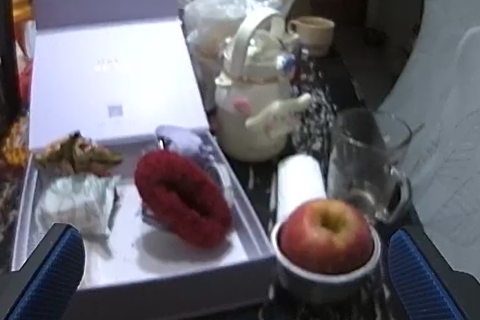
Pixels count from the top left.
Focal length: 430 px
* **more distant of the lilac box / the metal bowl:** The lilac box
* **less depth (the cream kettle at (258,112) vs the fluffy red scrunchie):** The fluffy red scrunchie
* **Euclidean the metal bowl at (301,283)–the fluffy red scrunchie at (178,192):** 6 inches
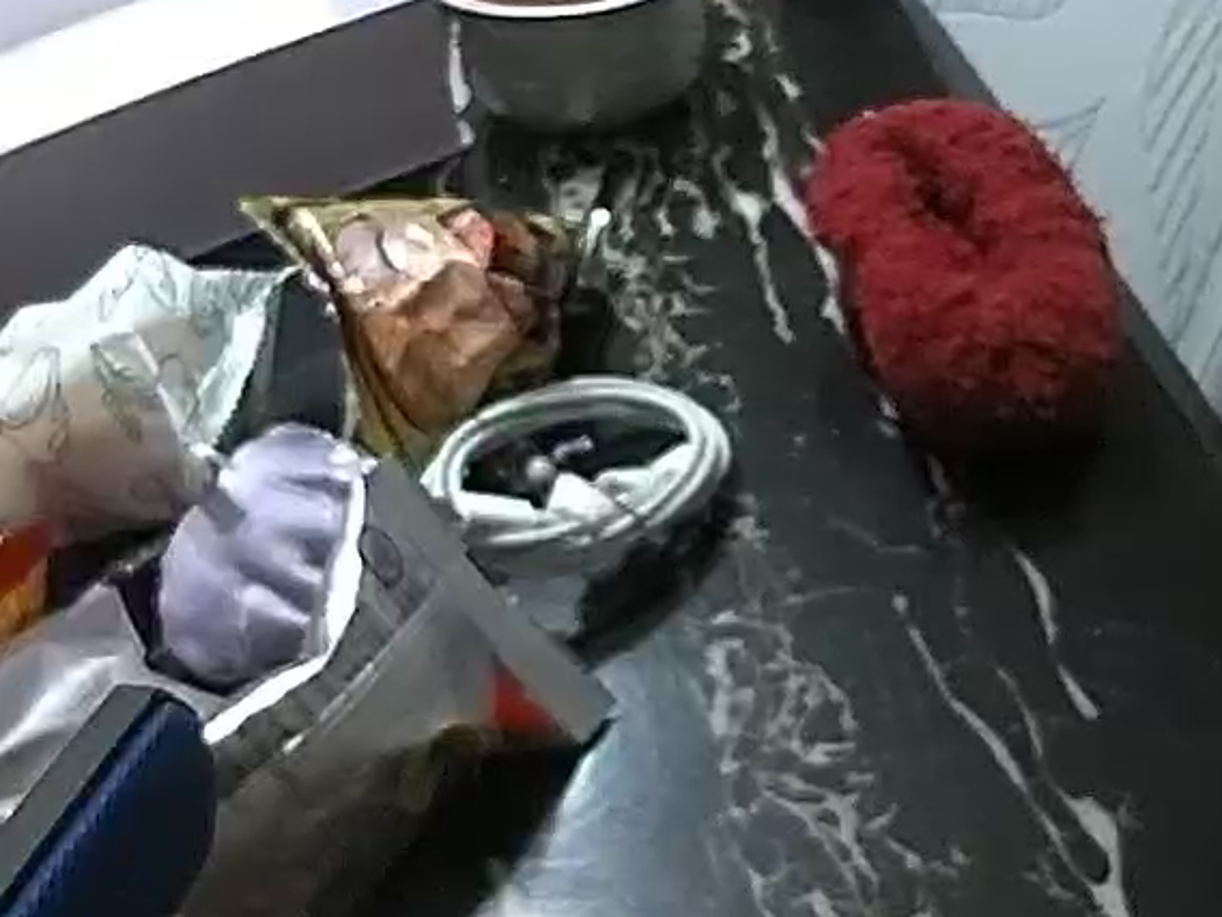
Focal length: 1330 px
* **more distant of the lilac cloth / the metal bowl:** The metal bowl
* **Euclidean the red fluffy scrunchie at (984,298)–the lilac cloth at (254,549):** 7 inches
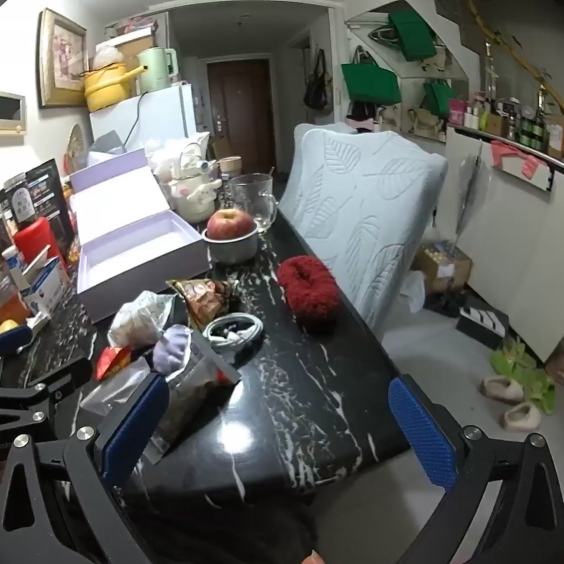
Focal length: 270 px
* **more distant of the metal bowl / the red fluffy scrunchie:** The metal bowl
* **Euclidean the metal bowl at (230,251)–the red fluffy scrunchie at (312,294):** 7 inches
